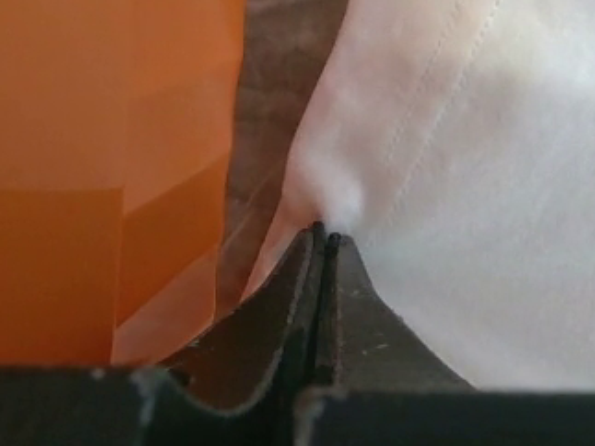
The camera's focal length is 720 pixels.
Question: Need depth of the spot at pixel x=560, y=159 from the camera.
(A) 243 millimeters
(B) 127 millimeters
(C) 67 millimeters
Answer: B

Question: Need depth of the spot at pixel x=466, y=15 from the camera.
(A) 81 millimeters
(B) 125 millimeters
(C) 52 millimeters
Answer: B

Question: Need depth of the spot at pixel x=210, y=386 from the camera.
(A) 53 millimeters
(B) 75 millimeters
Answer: B

